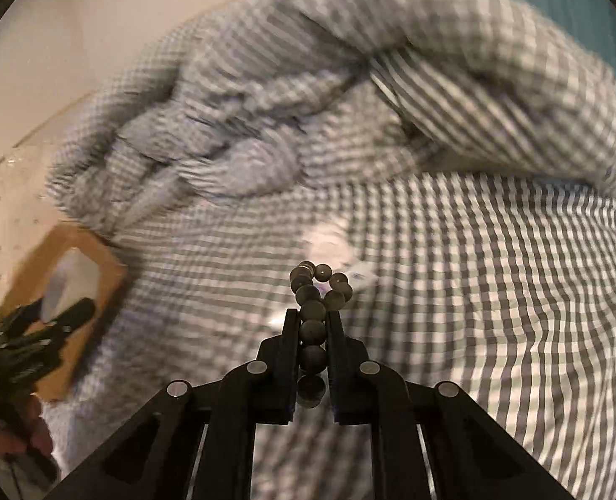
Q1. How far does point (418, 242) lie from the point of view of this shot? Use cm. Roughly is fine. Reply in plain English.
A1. Measured from the camera, point (418, 242) is 27 centimetres away.

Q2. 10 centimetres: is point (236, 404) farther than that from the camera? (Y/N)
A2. N.

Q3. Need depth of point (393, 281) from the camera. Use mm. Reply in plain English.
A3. The depth of point (393, 281) is 255 millimetres.

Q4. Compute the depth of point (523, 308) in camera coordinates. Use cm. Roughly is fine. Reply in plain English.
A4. Point (523, 308) has a depth from the camera of 17 centimetres.

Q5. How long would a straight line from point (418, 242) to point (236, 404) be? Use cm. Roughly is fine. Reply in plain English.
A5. Going straight from point (418, 242) to point (236, 404) covers 26 centimetres.

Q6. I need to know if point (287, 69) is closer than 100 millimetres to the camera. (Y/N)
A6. N.

